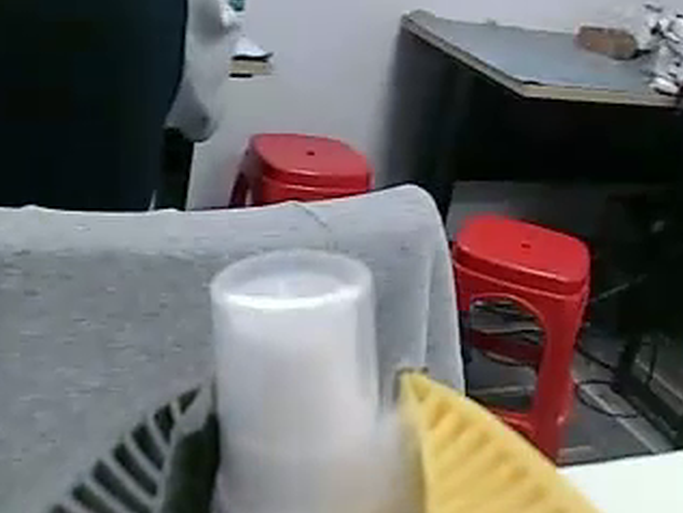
Q: What's the distance from my viewpoint to pixel x=373, y=210, in m?
A: The depth is 0.605 m.
Q: Give an estimate of the distance between pixel x=416, y=268 and pixel x=65, y=505. Give it in m.
A: About 0.532 m, straight-line.
Q: Which is further off, pixel x=653, y=365 or pixel x=511, y=369?
A: Pixel x=653, y=365 is more distant.
Q: Give an estimate of the distance between pixel x=653, y=365 and pixel x=511, y=369. Give it in m.
A: Straight line: 0.536 m.
Q: Taking pixel x=65, y=505 as the closer one, how much farther is pixel x=201, y=315, in m?
A: That's about 0.452 m.
